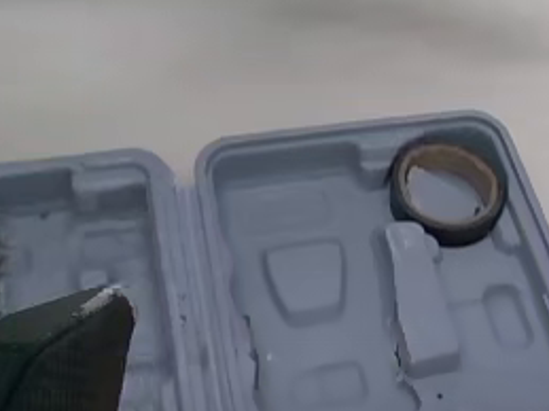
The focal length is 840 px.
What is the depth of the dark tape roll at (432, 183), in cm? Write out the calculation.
Physical size ≈ 4.4 cm
Edge pixels: (393, 161), (498, 221)
Apparent size = √((498 − 393)² + (221 − 161)²) = 121 px
Depth = focal length × physical size ÷ apparent size = 840 × 4.4 ÷ 121 = 30.5 cm
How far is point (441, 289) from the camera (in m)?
0.288
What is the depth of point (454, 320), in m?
0.284
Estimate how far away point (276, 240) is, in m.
0.297
